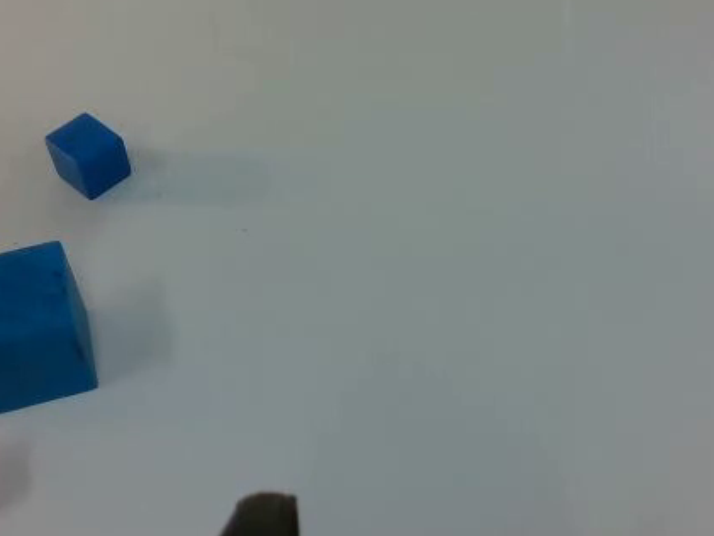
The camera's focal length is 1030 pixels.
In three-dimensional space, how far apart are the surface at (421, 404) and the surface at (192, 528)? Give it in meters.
~0.113 m.
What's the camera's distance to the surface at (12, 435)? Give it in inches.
~17.7 in.
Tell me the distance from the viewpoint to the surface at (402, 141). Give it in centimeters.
~57.2 cm.
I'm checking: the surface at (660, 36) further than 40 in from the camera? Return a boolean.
False
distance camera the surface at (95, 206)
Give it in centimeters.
~54.3 cm.
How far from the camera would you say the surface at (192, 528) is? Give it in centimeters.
~42.0 cm.
